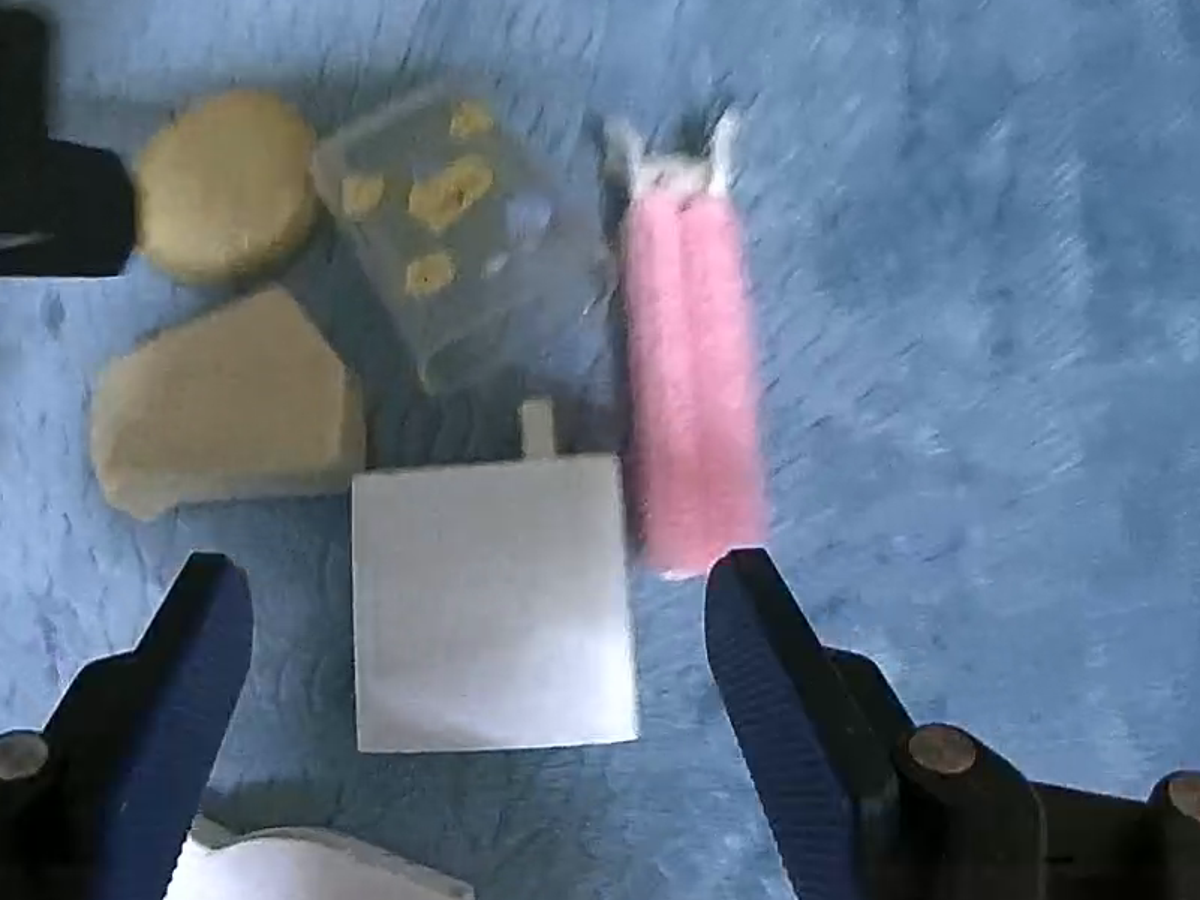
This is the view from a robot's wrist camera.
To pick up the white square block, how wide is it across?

2.1 inches

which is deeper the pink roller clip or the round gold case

The round gold case

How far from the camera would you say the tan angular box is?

7.5 inches

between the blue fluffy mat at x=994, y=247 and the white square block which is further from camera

The blue fluffy mat

